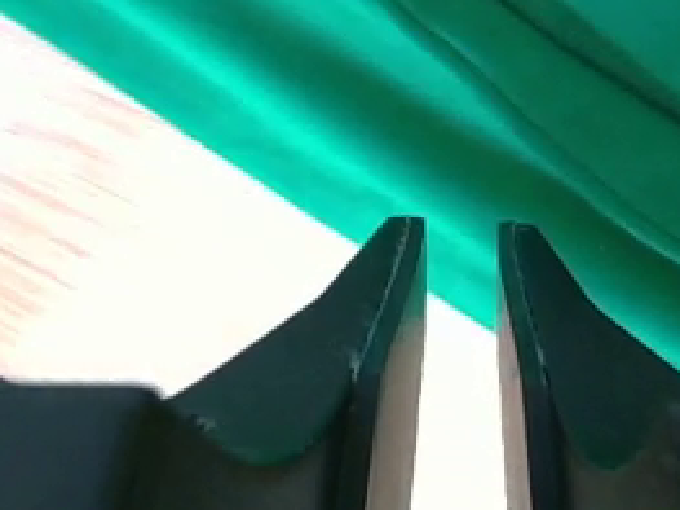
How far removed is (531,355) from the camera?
0.093 m

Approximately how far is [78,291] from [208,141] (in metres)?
0.147

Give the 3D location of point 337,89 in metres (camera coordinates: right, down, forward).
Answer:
(0.000, -0.032, 0.195)

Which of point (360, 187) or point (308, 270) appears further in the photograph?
point (308, 270)

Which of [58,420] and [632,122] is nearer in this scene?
[58,420]

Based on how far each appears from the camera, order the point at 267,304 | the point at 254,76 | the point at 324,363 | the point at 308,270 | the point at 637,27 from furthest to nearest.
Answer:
the point at 267,304
the point at 308,270
the point at 254,76
the point at 637,27
the point at 324,363

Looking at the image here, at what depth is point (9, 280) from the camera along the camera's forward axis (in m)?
0.402

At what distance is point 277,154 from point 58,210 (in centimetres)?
12.6

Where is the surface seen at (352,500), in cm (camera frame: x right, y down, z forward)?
(0.1, 1.6, 7.0)

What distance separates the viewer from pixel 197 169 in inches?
10.02

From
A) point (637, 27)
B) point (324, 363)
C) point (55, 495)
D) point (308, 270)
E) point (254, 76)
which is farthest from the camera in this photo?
point (308, 270)

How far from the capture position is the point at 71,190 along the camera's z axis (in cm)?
30.9

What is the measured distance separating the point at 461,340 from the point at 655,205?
8.3 centimetres

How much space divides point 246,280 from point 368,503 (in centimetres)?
20.5

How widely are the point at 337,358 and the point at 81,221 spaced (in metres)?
0.242

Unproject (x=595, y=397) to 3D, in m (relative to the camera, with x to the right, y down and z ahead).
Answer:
(0.020, 0.011, 0.081)

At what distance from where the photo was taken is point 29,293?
397 mm

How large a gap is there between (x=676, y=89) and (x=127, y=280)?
0.718ft

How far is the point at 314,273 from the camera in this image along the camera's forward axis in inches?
10.10

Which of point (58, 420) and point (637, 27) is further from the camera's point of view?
point (637, 27)

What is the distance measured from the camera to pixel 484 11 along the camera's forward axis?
0.529 feet

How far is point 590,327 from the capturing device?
0.321 feet

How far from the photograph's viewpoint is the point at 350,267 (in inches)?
4.73
